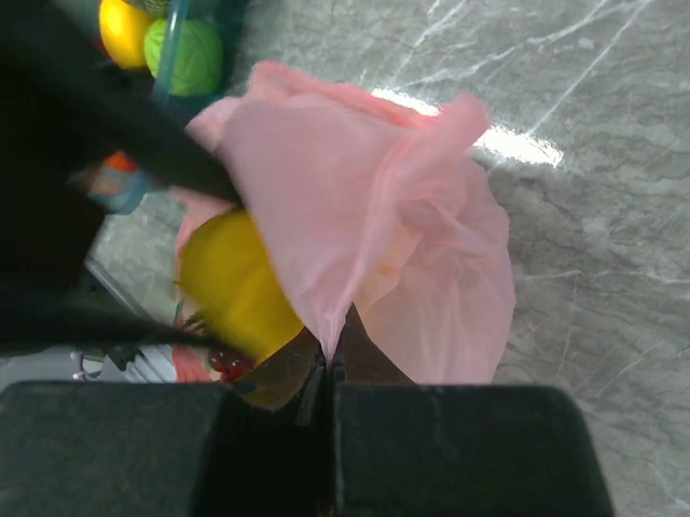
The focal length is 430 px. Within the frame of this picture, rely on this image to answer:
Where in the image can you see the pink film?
(367, 194)

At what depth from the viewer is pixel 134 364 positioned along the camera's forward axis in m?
0.530

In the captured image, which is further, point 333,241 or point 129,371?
point 129,371

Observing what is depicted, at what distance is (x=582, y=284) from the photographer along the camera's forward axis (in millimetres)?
252

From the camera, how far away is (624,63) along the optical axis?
0.236m

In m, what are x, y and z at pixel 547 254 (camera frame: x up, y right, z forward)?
(0.001, 0.121, 0.262)

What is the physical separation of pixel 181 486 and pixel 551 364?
27.5 cm

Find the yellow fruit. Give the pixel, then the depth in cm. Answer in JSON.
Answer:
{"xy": [233, 285], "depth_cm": 16.0}

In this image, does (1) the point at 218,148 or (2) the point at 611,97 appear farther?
(2) the point at 611,97

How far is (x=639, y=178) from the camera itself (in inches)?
9.22

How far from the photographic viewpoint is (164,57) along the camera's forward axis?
333 millimetres

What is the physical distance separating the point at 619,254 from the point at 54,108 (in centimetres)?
27.2

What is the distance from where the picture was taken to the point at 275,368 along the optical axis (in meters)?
0.086

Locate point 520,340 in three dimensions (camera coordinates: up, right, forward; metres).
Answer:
(-0.055, 0.108, 0.273)

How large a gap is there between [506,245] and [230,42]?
0.326 metres

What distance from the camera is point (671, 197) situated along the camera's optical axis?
227mm

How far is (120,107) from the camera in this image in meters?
0.120

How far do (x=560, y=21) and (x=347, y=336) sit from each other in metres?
0.252
